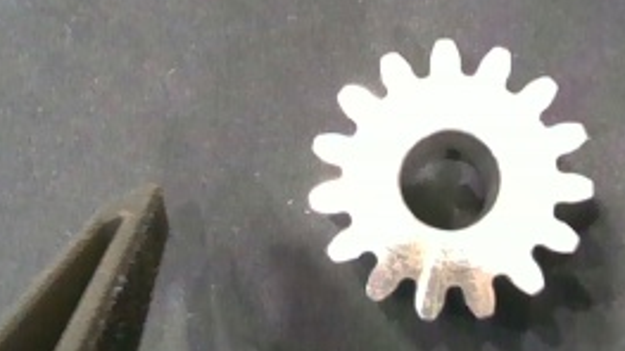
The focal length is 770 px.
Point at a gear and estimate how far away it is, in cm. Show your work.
Position in the image: (450, 110)
Edges: (343, 171), (589, 193)
Size in the image = sqrt((589 - 343)^2 + (193 - 171)^2) = 247 px
Physical size ≈ 3.8 cm
Depth = focal length * physical size / size in the image = 770 * 3.8 / 247 = 11.8 cm
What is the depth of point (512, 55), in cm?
14.2
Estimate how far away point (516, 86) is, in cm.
14.2
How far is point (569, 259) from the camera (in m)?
0.143
